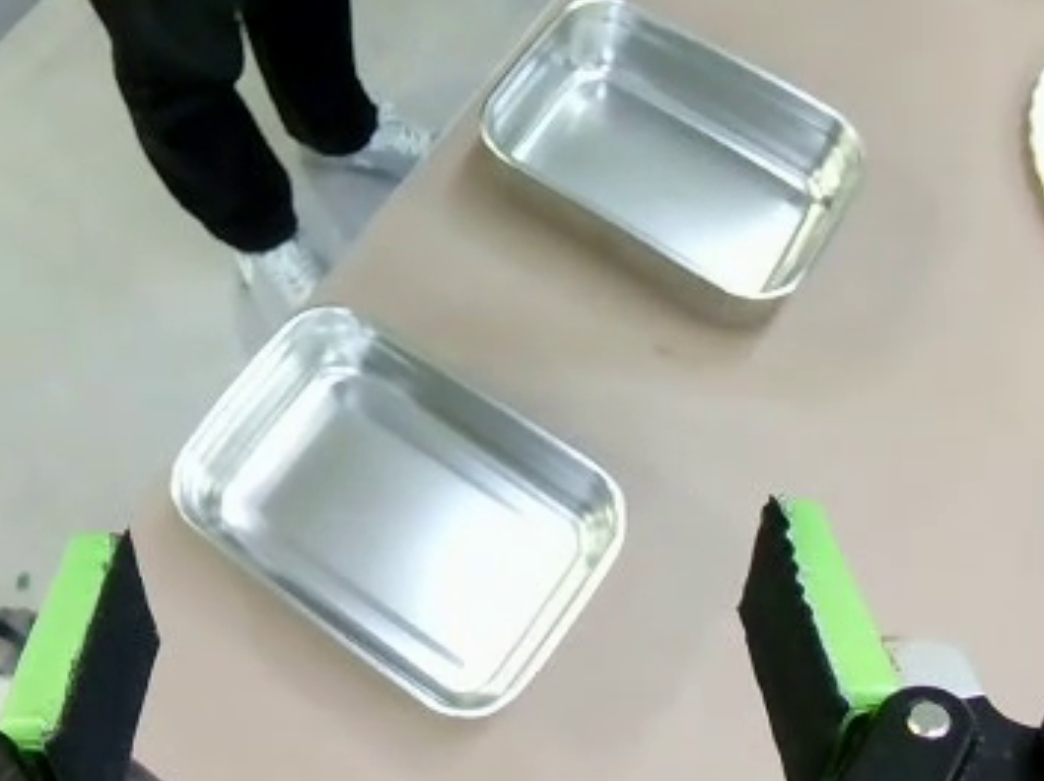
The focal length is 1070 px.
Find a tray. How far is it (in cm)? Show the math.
Position in the image: (400, 504)
Edge pixels: (317, 619), (479, 393)
Size in the image = √((479 − 317)² + (619 − 393)²) = 278 px
Physical size ≈ 12.9 cm
Depth = focal length × physical size ÷ size in the image = 1070 × 12.9 ÷ 278 = 49.7 cm
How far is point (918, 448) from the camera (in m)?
0.500
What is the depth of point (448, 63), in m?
1.726
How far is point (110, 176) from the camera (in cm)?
170.3
